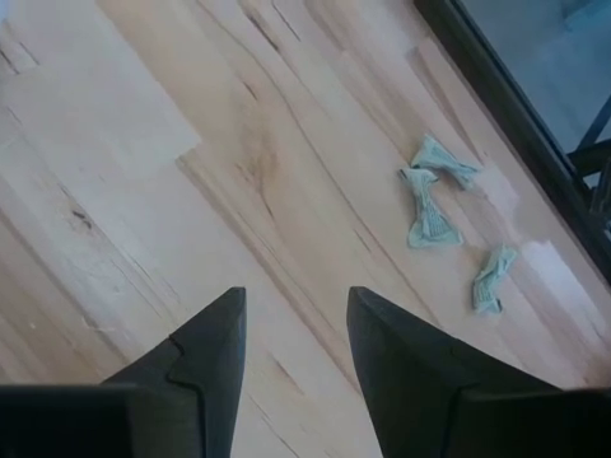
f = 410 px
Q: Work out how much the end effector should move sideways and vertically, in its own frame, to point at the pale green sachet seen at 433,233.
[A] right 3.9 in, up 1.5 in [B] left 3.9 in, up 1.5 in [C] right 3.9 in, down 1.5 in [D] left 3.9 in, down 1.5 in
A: [C] right 3.9 in, down 1.5 in
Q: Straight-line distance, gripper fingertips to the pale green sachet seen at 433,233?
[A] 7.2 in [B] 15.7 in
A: [A] 7.2 in
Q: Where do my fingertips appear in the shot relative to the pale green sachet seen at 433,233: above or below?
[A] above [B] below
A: [B] below
